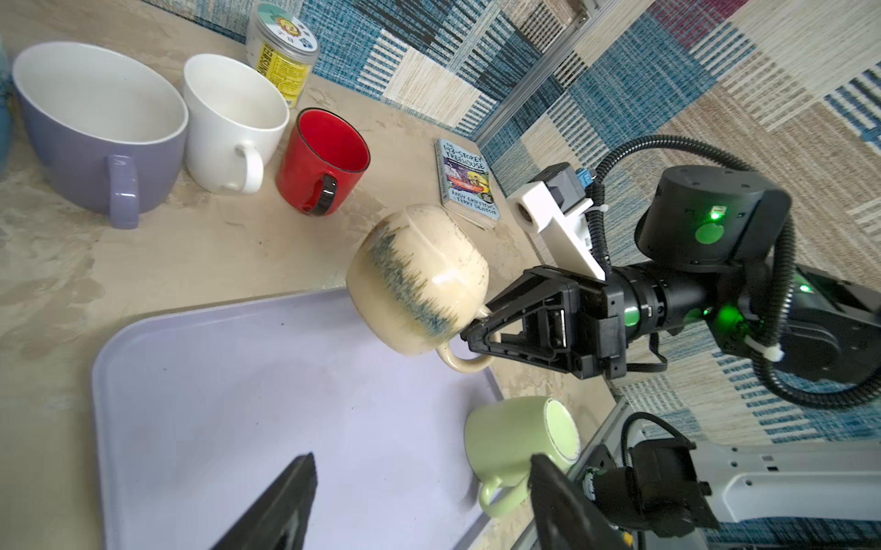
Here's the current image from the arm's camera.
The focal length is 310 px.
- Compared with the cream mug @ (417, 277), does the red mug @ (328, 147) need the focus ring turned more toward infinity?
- Yes
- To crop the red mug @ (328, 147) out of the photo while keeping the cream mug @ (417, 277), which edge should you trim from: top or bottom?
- Top
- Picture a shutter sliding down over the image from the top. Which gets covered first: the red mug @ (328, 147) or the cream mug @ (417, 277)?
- The red mug
